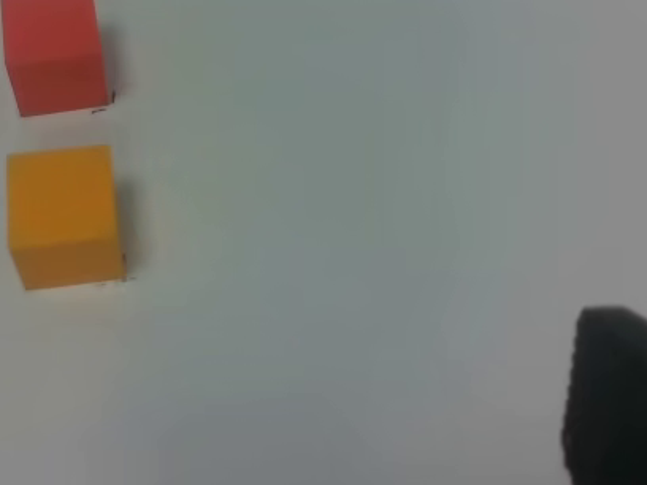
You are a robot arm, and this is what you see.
(1) Let's figure out how wide the orange cube near column 64, row 214 is. (Unit: inches)
Solution: 1.6
(2) distance from camera to the orange cube near column 64, row 214? (Unit: inches)
Solution: 13.9
